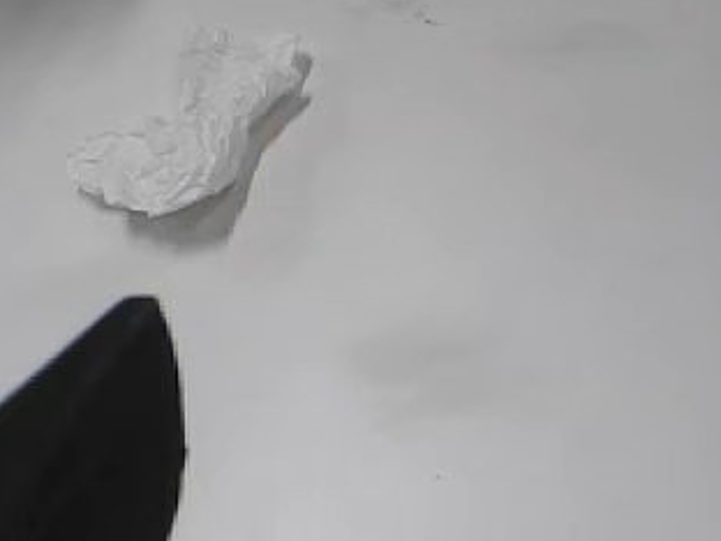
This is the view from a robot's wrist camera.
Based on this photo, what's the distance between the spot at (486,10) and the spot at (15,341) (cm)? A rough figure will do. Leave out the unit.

21

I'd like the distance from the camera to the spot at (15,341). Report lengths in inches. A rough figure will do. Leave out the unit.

15

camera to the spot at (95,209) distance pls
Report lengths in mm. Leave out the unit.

418

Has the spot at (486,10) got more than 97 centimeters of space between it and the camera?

no

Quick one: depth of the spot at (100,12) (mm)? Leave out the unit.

479

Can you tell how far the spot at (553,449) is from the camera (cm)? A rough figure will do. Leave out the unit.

34

